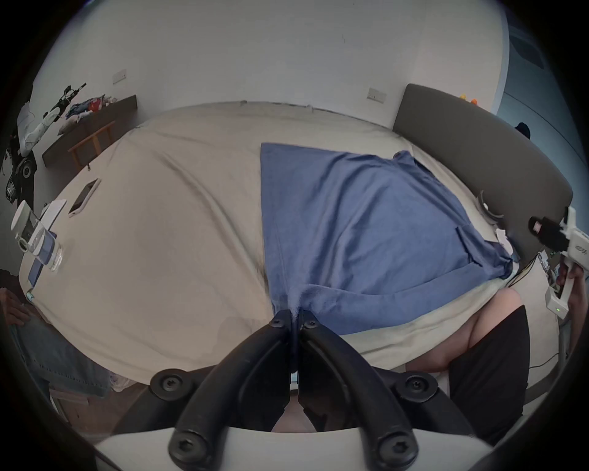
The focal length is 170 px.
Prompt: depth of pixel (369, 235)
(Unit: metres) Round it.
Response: 0.25

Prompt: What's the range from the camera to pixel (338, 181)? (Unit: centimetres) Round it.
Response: 34

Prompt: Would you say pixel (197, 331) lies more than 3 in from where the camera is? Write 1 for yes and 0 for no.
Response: 1

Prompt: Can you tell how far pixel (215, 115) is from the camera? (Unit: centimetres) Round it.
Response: 67

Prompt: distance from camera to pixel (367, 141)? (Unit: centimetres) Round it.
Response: 66

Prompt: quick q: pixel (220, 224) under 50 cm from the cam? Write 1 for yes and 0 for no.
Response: 1

